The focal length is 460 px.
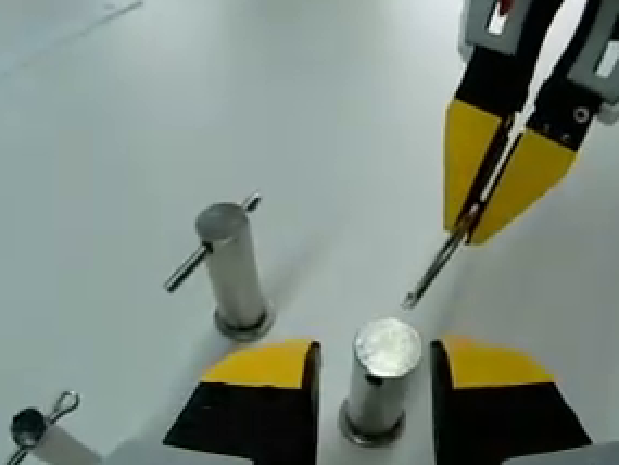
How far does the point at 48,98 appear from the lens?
347 millimetres

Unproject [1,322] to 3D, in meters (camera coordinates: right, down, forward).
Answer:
(-0.161, 0.055, 0.200)

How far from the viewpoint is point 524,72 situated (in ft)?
0.489

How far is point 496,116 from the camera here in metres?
0.148

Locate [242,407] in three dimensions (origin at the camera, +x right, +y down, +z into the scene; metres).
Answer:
(-0.013, 0.033, 0.083)

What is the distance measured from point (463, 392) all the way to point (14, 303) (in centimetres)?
22.4

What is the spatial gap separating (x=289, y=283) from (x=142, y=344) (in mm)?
77

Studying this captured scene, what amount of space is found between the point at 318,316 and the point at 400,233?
0.224 feet

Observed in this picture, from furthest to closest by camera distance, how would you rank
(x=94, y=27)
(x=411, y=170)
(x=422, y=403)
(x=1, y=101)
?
1. (x=94, y=27)
2. (x=1, y=101)
3. (x=411, y=170)
4. (x=422, y=403)

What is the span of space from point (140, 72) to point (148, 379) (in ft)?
0.935

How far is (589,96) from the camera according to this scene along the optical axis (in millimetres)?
131

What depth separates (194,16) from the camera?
1.522ft

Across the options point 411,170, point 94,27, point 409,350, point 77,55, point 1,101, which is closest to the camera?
point 409,350

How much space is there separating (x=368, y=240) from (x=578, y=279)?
0.384ft

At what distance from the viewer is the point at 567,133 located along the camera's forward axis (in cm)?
13.6

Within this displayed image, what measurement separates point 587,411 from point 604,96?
136 mm

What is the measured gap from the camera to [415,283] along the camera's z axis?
0.735 ft

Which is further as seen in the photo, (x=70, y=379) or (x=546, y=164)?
(x=70, y=379)

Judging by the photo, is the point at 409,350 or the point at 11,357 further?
the point at 11,357

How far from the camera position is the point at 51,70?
38.2 cm

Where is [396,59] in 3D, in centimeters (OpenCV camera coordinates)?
(7.7, -15.3, 38.7)

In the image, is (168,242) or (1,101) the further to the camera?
(1,101)

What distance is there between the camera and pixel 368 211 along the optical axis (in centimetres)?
25.8
